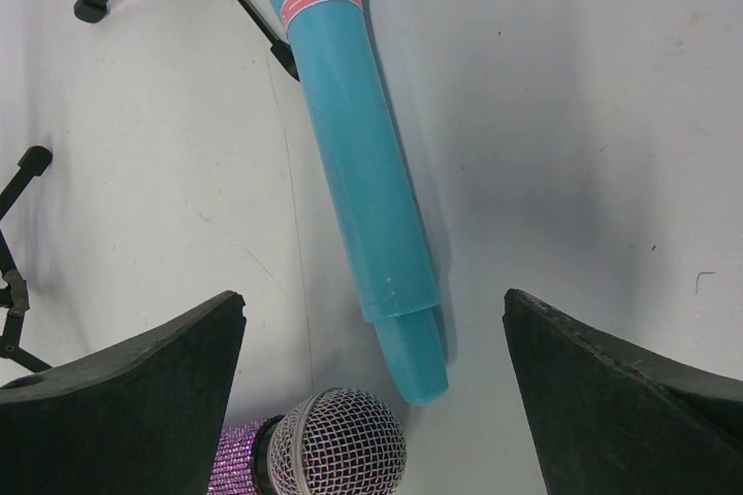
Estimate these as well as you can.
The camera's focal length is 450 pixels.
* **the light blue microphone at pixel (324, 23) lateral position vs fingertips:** Left by 2.1cm
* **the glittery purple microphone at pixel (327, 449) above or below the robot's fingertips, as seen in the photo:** Below
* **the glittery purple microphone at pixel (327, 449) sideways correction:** Left by 1.7cm
